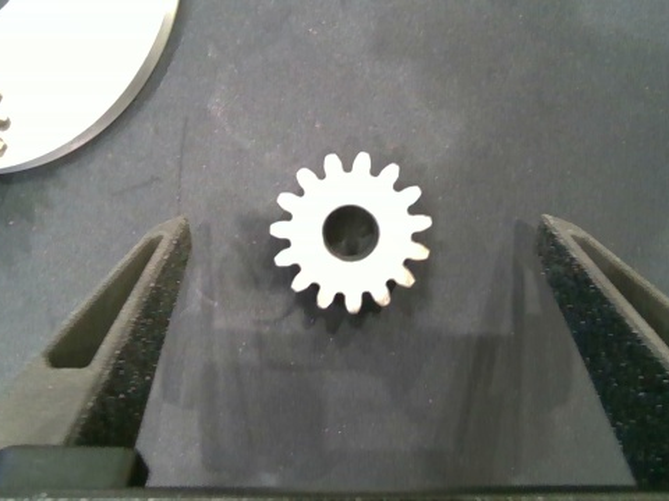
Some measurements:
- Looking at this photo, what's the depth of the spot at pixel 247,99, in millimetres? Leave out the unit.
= 142
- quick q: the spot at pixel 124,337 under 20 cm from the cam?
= Yes.
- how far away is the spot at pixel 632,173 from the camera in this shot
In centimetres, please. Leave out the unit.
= 14.0
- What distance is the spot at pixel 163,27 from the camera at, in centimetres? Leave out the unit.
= 13.5
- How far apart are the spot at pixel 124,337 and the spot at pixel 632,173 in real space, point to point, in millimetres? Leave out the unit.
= 147
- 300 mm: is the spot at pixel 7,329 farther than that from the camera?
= No.
